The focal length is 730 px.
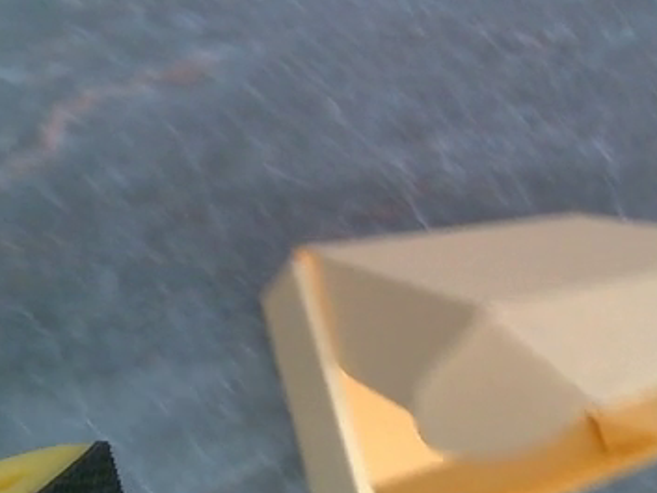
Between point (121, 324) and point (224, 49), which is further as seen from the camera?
point (224, 49)

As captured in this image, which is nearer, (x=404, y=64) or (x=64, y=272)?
(x=64, y=272)

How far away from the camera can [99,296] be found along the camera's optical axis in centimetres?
27.4

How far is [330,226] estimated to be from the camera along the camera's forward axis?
0.325m

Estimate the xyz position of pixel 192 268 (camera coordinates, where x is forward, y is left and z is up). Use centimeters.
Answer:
(29.2, 5.2, -0.8)

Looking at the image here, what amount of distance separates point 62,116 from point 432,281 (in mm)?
171

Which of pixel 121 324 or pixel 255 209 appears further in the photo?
pixel 255 209

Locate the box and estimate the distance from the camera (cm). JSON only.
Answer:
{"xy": [523, 376], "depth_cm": 16.2}

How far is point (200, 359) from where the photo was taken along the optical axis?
0.915 ft

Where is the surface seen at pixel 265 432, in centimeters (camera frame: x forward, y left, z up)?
(27.7, 2.3, -6.8)

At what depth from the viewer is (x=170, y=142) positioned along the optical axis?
311mm

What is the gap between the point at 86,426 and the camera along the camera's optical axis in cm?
25.5

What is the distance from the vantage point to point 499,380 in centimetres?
16.5

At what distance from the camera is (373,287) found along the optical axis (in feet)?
0.747

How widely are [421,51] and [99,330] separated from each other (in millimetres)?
227

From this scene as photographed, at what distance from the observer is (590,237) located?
27.2cm

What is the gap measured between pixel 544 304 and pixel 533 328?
13 mm

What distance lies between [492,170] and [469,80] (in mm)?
57
